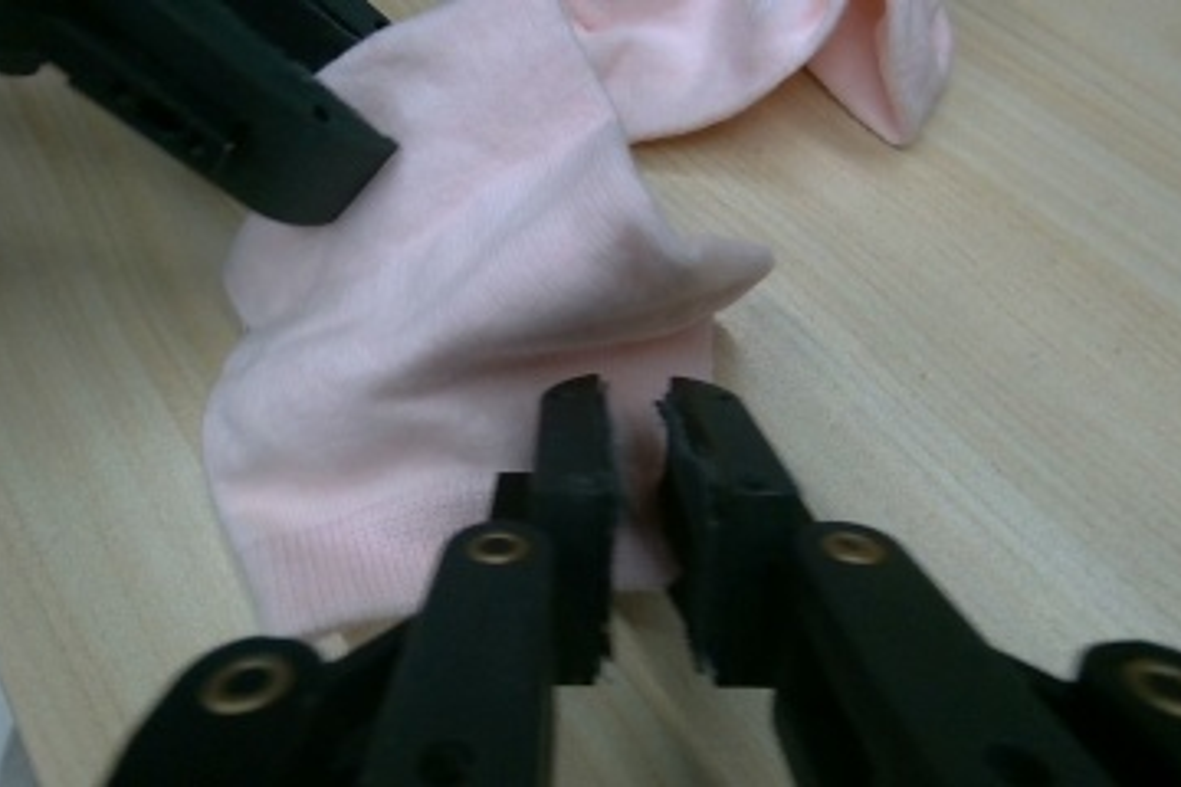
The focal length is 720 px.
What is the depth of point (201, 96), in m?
0.096
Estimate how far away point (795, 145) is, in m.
0.142
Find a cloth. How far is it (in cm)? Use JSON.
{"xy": [503, 277], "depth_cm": 7.9}
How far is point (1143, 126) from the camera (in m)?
0.136
